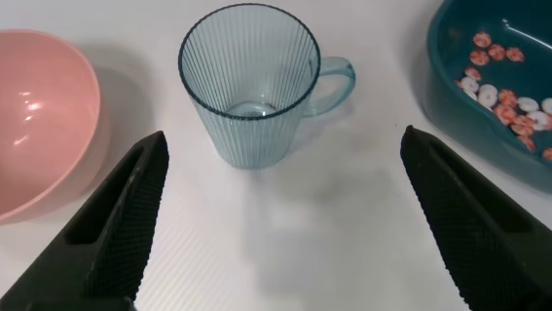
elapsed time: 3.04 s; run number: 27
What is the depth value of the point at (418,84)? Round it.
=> 12 in
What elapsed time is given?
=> 3.04 s
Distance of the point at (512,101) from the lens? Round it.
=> 12 in
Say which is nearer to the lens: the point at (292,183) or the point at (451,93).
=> the point at (451,93)
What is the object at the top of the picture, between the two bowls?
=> a clear bluish ribbed mug
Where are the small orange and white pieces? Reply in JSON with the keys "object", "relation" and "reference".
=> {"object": "small orange and white pieces", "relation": "in", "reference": "dark teal bowl"}
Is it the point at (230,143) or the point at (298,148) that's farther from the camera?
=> the point at (298,148)
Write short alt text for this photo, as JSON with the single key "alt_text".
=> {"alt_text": "Two black gripper fingers over a white surface with tableware on it, seen from a wrist camera."}
